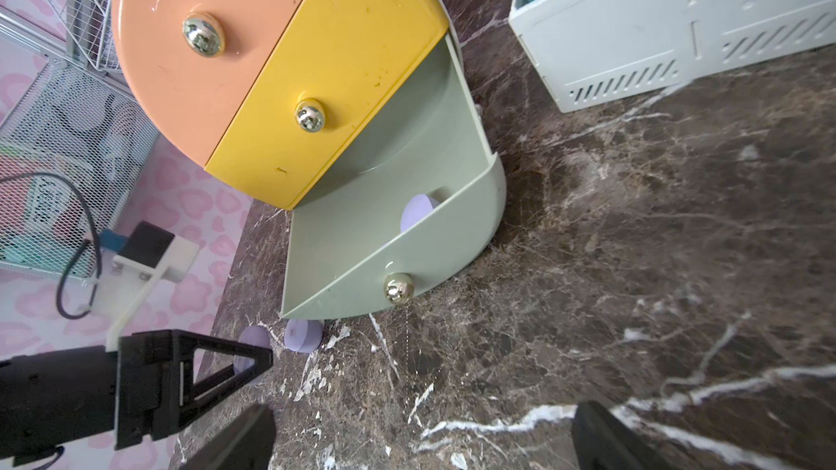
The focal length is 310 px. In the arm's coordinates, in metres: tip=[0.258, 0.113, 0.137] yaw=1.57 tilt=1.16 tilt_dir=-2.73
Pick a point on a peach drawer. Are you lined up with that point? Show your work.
Peach drawer: at (194, 61)
Spot straight below the gripper: (572, 433)
Error right in the image: about -0.118 m
Error up in the image: about 0.196 m
Image right, in the arm's axes = (cos(yaw), sin(yaw)) = (cos(1.57), sin(1.57)) = (0.001, 1.000)
Image up, in the arm's axes = (-sin(yaw), cos(yaw)) = (-1.000, 0.001)
Move = error right * image right + error up * image up = -0.118 * (0.001, 1.000) + 0.196 * (-1.000, 0.001) = (-0.196, -0.118) m
Target = tip + move = (0.258, 0.113) + (-0.196, -0.118) = (0.062, -0.005) m
Length of the move = sqrt((-0.196)^2 + (-0.118)^2) = 0.229 m
Lined up (within 0.02 m)? 0.229 >= 0.02, so no
